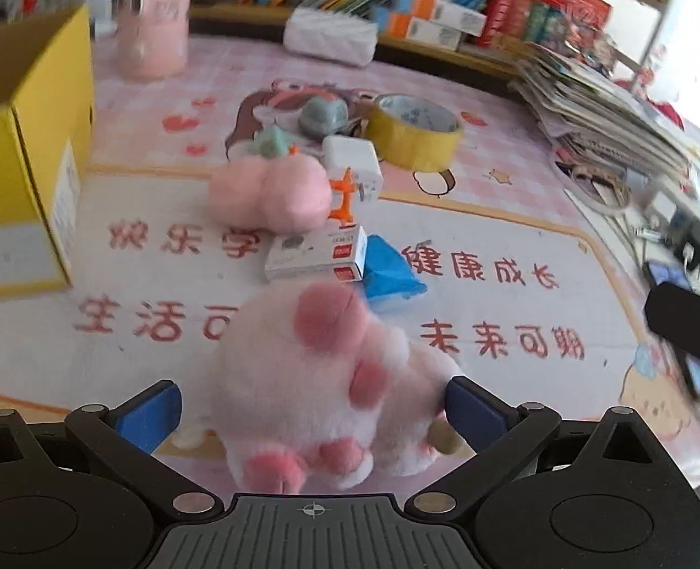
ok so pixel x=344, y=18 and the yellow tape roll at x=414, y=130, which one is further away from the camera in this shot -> Pixel x=344, y=18
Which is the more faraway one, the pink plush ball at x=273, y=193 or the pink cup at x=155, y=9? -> The pink cup
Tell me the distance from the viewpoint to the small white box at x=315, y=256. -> 0.221 m
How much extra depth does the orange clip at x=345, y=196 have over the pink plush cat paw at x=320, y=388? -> 0.131 m
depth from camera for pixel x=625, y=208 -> 0.412 m
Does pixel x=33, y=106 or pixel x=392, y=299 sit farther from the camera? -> Pixel x=392, y=299
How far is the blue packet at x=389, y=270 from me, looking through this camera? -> 0.231 m
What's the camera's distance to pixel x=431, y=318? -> 0.250 m
